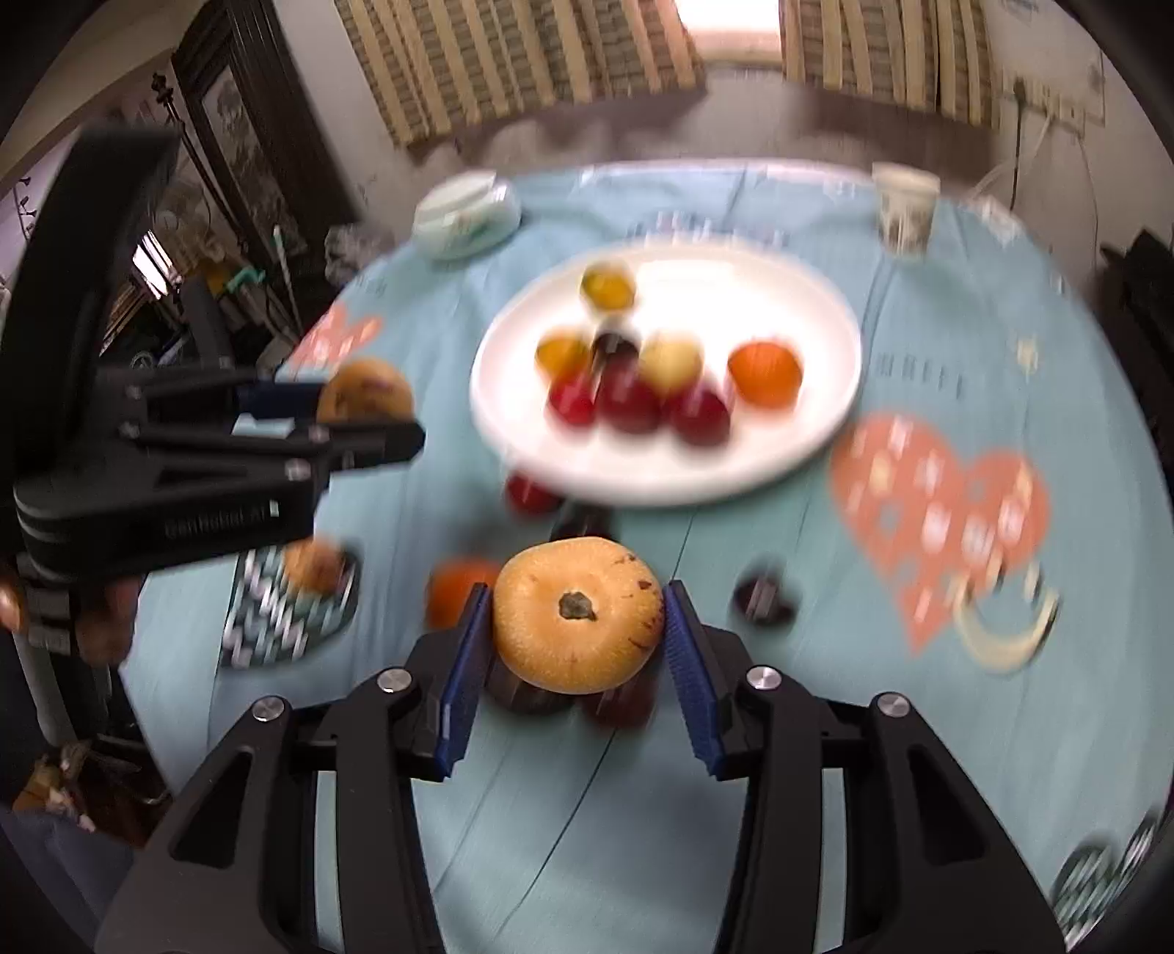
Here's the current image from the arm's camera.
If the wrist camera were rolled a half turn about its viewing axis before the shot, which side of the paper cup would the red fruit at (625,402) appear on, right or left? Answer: right
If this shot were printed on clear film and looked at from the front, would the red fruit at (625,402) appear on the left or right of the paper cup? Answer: left
